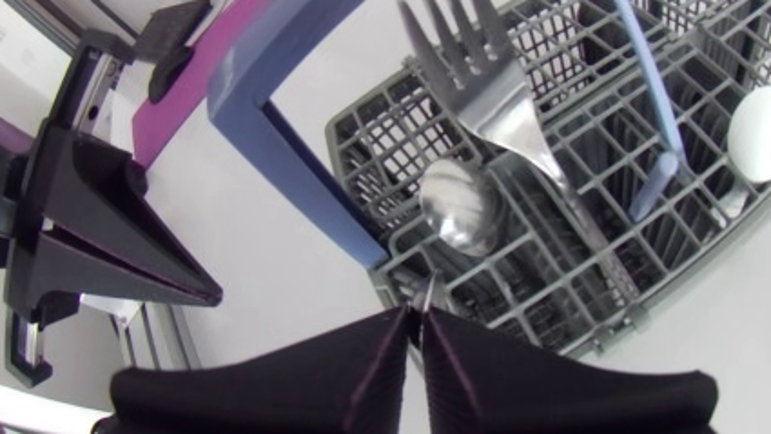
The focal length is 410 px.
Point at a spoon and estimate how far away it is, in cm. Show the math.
Location: (459, 207)
Endpoints: (431, 163), (492, 249)
Size in pixels = √((492 - 431)² + (249 - 163)²) = 105 px
Real size ≈ 3.3 cm
Distance from the camera = focal length × real size / size in pixels = 410 × 3.3 / 105 = 12.9 cm
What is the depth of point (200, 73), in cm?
58.7
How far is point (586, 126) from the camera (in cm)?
13.5
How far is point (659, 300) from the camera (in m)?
0.11
